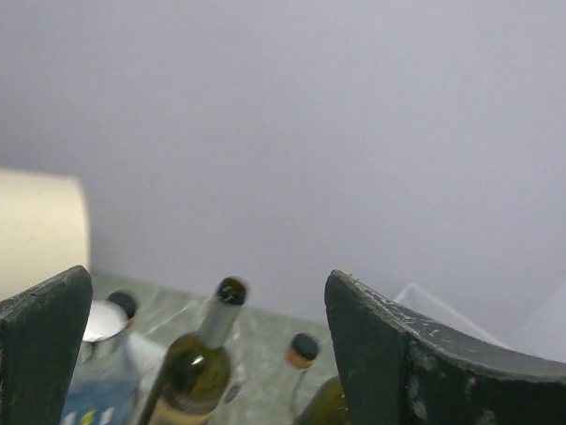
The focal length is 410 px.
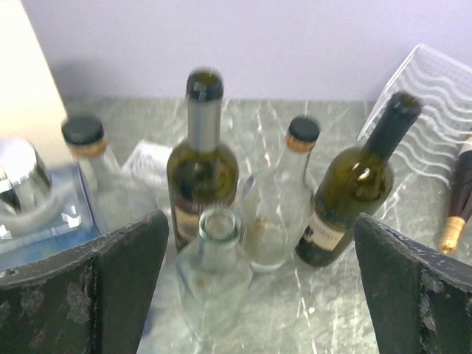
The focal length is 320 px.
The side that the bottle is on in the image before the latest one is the left.
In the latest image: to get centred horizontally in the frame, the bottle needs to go left.
